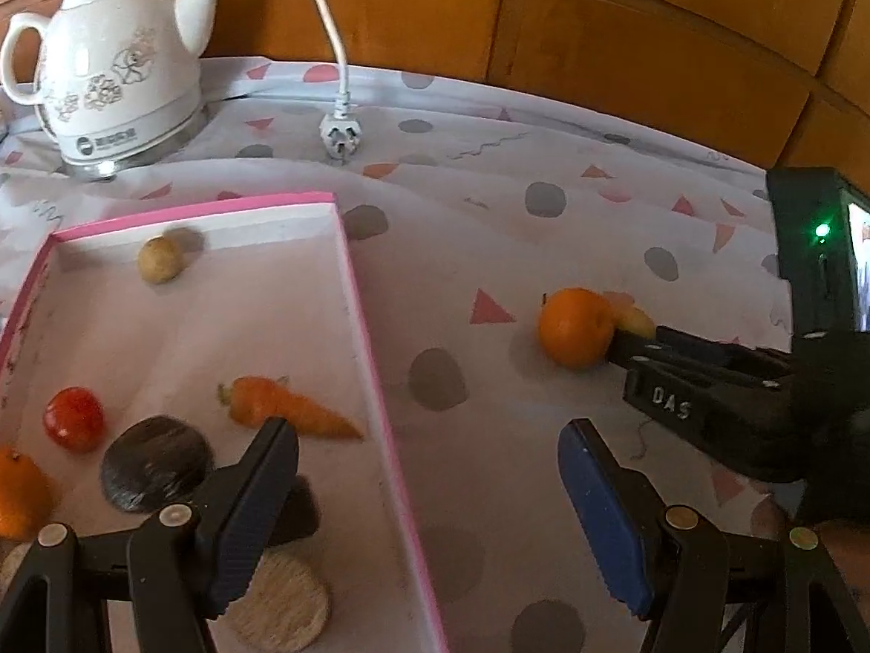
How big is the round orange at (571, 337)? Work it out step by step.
Real size ~ 3.9 cm
Edges: (562, 365), (588, 291)
Size in the image = sqrt((588 - 562)**2 + (365 - 291)**2) = 78 px
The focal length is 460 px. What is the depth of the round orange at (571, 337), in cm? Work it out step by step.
Depth = focal length * real size / size in the image = 460 * 3.9 / 78 = 23.0 cm
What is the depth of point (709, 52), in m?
0.36
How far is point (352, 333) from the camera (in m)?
0.21
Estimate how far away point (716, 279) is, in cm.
30.6
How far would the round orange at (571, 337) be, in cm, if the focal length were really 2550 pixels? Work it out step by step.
Depth = focal length * real size / size in the image = 2550 * 3.9 / 78 = 127.5 cm
